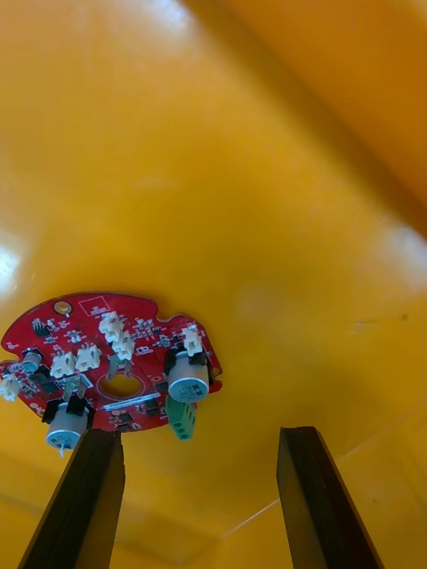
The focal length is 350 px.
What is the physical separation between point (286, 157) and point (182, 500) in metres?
0.21

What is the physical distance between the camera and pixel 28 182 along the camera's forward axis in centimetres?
12.4

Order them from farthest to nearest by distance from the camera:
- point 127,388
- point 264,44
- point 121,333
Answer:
point 127,388 > point 121,333 > point 264,44

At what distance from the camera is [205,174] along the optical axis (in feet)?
0.41

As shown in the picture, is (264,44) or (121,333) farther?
(121,333)

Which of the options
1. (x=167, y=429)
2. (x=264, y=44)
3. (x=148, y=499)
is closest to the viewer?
(x=264, y=44)

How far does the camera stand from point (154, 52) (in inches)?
4.20

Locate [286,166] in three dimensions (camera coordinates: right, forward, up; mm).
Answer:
(29, 123, 39)

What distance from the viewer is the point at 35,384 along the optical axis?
5.88 inches

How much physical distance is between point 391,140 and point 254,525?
0.23 meters

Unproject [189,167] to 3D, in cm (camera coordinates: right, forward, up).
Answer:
(-0.6, 12.3, 3.8)

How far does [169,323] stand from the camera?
0.14 m

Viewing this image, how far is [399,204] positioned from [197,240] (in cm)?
7.7

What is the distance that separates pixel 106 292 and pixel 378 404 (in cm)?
14.8

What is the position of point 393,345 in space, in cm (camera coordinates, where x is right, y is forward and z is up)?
(8.7, 16.1, -3.2)

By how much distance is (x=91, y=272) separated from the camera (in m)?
0.14

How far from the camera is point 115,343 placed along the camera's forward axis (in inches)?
5.22

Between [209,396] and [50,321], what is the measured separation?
8.5 cm

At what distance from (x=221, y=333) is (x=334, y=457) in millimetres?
111

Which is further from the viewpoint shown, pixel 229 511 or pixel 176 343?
pixel 229 511

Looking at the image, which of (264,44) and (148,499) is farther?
(148,499)

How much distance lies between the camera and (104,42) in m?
0.10

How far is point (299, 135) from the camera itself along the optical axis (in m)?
0.12
